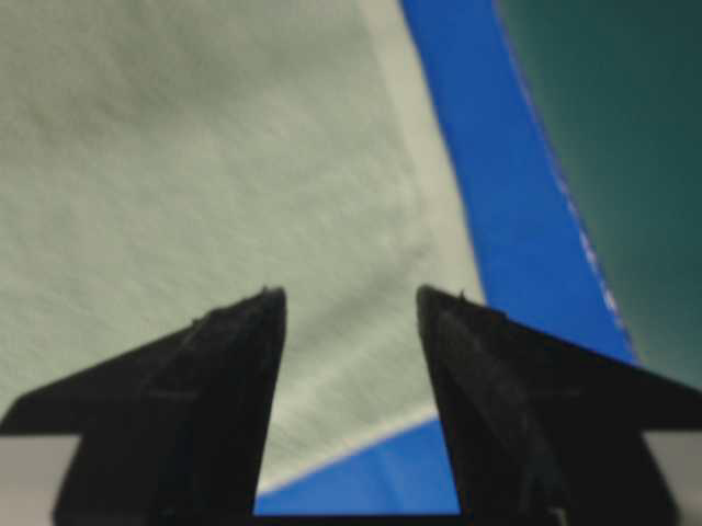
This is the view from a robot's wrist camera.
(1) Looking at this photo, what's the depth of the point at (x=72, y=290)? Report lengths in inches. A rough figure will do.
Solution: It's about 12 inches away.
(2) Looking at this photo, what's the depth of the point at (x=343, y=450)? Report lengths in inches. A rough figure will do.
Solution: It's about 13 inches away.
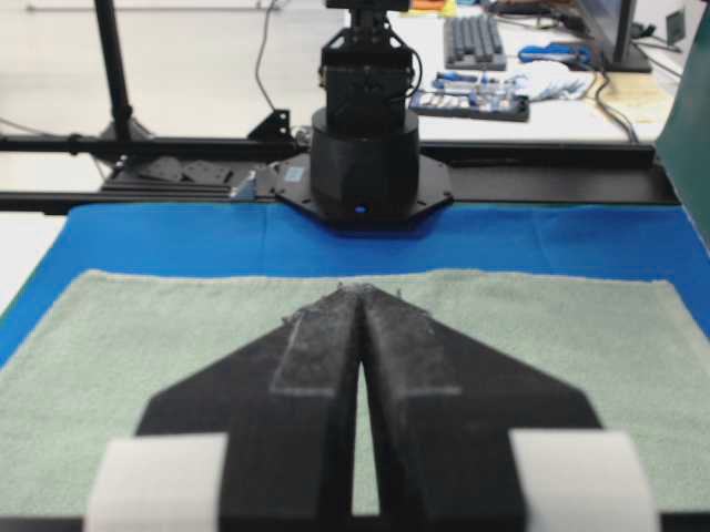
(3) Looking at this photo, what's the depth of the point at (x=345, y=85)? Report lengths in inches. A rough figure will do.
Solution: It's about 24 inches away.
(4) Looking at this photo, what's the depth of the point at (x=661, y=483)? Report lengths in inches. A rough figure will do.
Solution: It's about 16 inches away.
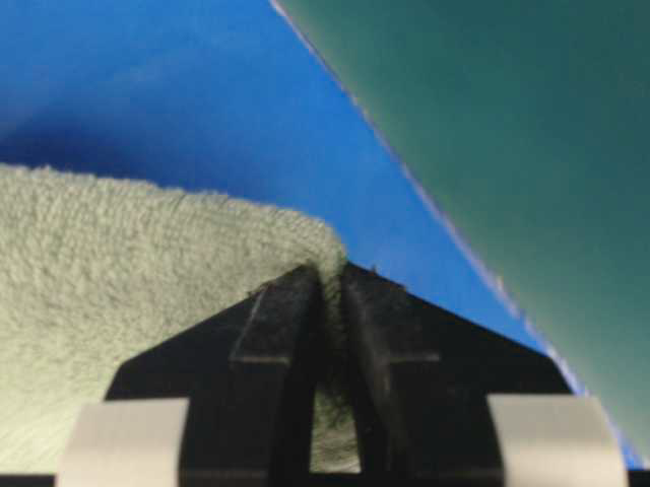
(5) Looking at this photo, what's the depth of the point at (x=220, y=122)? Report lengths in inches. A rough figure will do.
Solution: It's about 11 inches away.
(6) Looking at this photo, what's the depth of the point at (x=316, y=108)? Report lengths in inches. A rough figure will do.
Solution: It's about 11 inches away.
